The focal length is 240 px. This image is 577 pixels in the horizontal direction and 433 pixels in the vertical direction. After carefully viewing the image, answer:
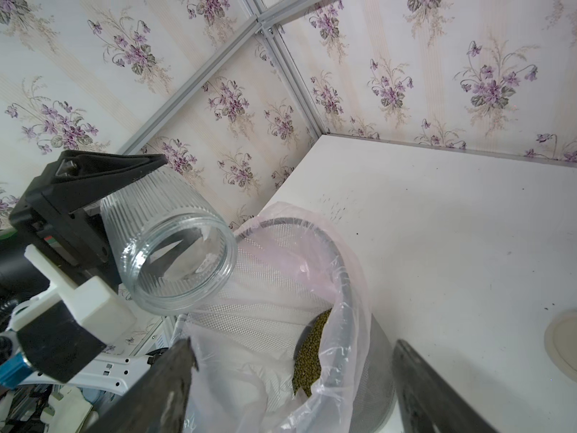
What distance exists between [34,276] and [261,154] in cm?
69.1

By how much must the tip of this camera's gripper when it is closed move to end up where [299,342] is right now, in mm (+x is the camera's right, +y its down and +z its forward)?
(21, 180, 382)

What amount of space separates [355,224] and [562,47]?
42.6 cm

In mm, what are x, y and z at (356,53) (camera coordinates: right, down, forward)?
(169, -377, 598)

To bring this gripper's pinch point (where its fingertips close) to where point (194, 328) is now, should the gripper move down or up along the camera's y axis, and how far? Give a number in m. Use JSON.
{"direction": "down", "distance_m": 0.086}

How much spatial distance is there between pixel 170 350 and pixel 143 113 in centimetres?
67.1

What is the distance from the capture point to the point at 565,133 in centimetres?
42.5

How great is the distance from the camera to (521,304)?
1.162 feet

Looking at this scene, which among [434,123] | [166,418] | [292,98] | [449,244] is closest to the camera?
[166,418]

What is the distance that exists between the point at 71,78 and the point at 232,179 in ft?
1.41

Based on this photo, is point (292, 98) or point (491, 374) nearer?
point (491, 374)

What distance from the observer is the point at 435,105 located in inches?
21.94

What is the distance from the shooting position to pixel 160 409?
3.19 inches

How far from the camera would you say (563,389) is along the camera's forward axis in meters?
0.29

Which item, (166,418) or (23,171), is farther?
(23,171)

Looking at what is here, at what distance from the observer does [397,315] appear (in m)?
0.43

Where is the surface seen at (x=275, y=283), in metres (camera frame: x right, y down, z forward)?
(-0.020, 0.101, 0.395)

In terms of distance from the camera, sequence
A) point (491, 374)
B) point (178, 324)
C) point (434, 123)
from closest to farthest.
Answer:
1. point (178, 324)
2. point (491, 374)
3. point (434, 123)

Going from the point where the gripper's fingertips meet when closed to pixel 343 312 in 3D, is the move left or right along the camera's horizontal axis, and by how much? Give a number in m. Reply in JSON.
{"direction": "right", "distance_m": 0.045}

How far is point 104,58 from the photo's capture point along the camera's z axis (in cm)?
53.3

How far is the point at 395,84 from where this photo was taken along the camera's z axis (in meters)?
0.59

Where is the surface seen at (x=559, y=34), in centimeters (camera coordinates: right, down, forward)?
(40.4, -25.3, 35.7)

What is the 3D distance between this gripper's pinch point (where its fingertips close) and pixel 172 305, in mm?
121

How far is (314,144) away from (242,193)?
1.019 feet

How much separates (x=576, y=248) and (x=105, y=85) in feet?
3.01

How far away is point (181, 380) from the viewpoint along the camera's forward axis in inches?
3.63

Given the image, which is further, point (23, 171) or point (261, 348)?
point (23, 171)
